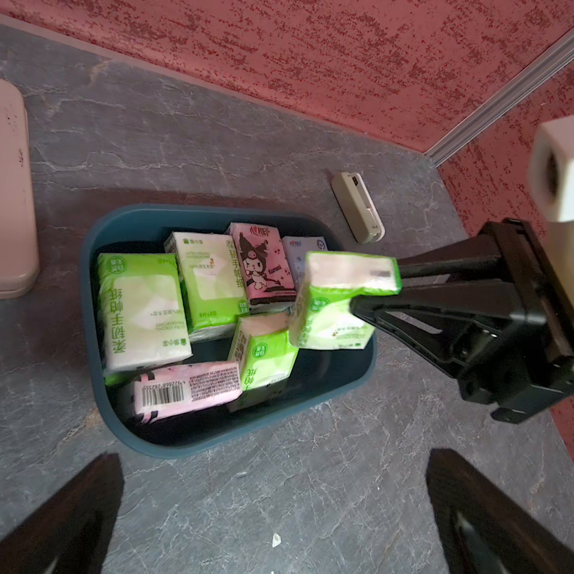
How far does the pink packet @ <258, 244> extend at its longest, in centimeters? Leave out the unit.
7.1
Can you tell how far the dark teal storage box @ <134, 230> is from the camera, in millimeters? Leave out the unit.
241
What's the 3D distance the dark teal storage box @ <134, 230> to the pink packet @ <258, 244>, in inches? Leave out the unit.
4.0
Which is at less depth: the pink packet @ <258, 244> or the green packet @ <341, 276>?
green packet
